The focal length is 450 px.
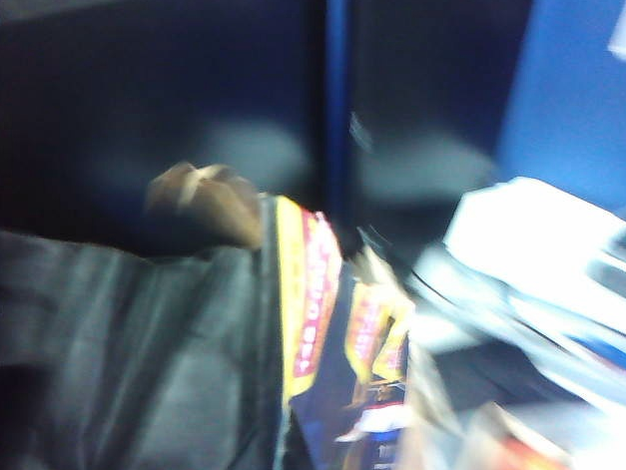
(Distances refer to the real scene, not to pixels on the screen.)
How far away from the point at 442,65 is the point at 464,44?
43mm

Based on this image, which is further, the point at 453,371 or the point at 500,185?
the point at 500,185

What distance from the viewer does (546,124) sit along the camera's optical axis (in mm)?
755

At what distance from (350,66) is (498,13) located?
9.43 inches

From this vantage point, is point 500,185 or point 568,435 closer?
point 568,435

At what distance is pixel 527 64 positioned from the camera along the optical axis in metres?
0.706

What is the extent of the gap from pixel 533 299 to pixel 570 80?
350mm

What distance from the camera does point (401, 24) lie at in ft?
1.611

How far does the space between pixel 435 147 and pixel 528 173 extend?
0.939 ft

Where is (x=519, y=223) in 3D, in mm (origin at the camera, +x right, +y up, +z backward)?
(336, 19, -731)

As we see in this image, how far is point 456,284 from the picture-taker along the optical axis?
2.481 feet

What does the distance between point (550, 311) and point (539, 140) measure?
313mm

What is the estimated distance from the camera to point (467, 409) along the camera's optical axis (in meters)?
0.591

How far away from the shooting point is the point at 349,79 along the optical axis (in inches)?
19.95

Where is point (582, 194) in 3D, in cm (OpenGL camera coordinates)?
(46.1, 7.0, -76.9)

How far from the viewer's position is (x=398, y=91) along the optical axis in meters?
0.536

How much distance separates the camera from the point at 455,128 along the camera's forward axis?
25.29 inches

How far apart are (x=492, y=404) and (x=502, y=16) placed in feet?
1.679

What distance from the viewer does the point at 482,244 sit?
0.687m

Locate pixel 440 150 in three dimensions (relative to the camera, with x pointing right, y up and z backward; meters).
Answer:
(0.183, 0.122, -0.645)
